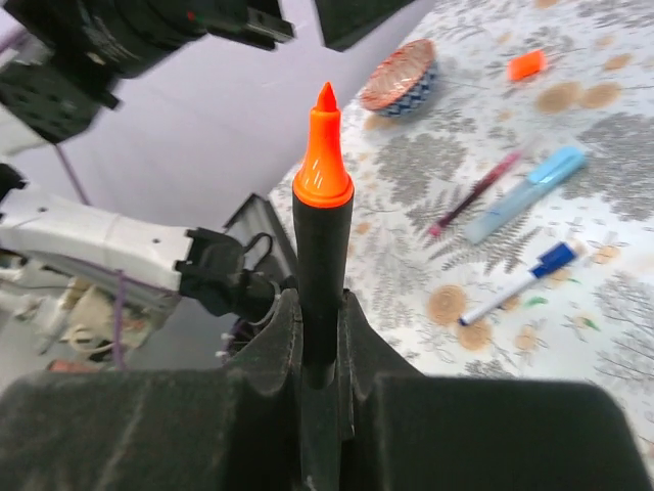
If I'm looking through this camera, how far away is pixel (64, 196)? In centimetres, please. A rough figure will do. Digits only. 69
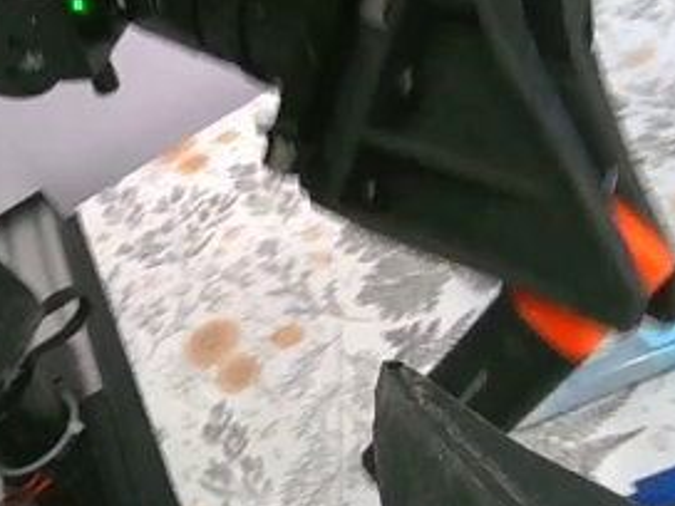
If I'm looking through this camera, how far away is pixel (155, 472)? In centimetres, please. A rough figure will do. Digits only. 57
